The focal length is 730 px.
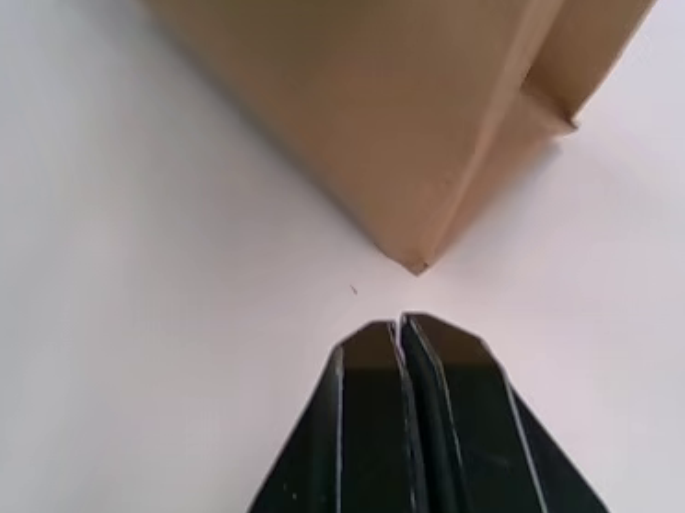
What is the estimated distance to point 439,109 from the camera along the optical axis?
0.146 metres

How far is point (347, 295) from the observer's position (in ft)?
0.585

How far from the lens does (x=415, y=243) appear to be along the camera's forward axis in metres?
0.179

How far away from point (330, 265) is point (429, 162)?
42 millimetres

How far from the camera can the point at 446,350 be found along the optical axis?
0.255ft

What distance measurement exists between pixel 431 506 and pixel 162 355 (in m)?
0.116

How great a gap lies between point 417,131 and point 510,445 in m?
0.098

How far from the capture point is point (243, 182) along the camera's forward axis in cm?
20.2

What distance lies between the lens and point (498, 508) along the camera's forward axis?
2.35 inches

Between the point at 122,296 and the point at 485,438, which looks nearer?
the point at 485,438

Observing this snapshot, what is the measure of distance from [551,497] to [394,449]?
1.4cm

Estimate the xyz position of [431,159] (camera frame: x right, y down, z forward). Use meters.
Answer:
(0.019, -0.021, 0.157)

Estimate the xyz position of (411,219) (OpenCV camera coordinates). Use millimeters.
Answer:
(17, -9, 174)

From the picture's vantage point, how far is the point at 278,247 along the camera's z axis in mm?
188

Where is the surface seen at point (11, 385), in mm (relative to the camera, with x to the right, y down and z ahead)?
(-74, 29, 163)

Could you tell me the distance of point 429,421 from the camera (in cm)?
6.9

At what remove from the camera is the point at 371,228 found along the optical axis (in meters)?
0.189

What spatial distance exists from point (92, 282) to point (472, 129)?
0.330 ft
